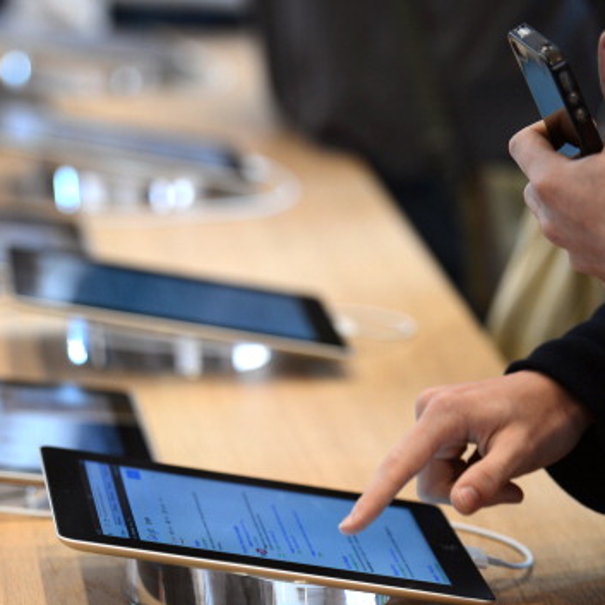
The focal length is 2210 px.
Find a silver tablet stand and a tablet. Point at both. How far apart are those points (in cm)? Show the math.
Silver tablet stand: at (242, 600), depth ≈ 114.2 cm
Tablet: at (254, 527), depth ≈ 117.5 cm
Gap in the image plane ≈ 3.6 cm
Depth gap = 117.5 - 114.2 = 3.3 cm
Distance = √(gap in the image plane² + depth gap²) = √(3.6² + 3.3²) = 4.9 cm
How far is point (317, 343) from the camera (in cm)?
152.8
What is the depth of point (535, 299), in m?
1.657
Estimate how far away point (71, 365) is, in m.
1.526
